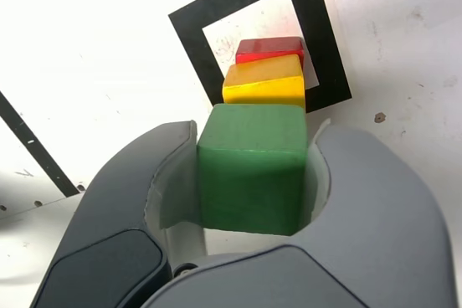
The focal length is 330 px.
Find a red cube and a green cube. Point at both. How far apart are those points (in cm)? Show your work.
Red cube: at (269, 47), depth ≈ 20.1 cm
Green cube: at (252, 168), depth ≈ 11.5 cm
Gap in the image plane ≈ 7.5 cm
Depth gap = 20.1 - 11.5 = 8.6 cm
Distance = √(gap in the image plane² + depth gap²) = √(7.5² + 8.6²) = 11.4 cm
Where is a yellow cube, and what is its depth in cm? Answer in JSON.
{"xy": [265, 83], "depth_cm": 15.7}
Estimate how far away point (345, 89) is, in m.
0.23
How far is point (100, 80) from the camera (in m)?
0.27
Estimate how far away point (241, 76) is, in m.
0.17
